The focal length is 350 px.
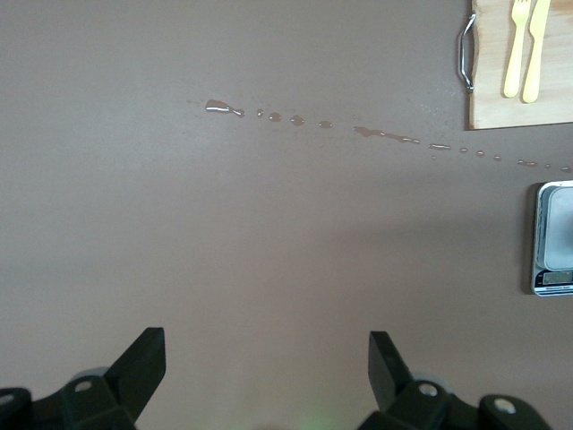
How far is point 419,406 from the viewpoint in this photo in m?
0.100

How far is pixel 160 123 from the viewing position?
1.877ft

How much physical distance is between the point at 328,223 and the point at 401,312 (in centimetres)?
21.7

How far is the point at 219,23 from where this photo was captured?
543mm

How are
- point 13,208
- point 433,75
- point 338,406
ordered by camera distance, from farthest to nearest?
point 338,406 > point 13,208 > point 433,75

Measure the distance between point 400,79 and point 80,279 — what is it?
65.6 centimetres

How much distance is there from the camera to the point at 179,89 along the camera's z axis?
1.843ft

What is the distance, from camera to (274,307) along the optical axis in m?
0.635

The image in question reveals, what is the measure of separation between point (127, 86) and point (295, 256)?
39.8 cm

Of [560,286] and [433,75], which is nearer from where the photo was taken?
[433,75]

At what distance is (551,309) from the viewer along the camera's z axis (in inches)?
25.05

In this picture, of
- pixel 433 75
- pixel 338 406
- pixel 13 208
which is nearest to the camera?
pixel 433 75

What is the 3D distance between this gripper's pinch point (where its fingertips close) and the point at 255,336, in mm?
508

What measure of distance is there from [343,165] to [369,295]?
23.9cm

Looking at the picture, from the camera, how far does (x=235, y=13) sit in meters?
0.540

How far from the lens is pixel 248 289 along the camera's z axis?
0.629 meters

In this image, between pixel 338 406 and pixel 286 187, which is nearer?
pixel 286 187

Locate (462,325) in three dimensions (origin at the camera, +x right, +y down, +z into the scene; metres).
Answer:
(0.322, 0.199, 0.642)

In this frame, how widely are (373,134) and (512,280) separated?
0.370 meters

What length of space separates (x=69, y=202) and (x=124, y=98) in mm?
204

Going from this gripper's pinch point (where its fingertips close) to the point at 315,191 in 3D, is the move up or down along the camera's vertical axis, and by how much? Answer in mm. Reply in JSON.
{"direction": "up", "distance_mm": 109}

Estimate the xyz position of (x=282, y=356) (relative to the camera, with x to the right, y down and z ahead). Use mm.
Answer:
(-13, 259, 653)

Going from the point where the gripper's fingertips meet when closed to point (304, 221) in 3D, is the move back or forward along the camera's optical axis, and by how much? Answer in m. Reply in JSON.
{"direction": "forward", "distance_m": 0.440}

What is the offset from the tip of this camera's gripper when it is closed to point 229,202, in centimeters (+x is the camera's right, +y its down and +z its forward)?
(-9.2, -9.0, 43.4)

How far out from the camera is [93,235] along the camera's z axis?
0.608 metres

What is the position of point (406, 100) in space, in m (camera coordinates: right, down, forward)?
(0.193, -0.193, 0.566)
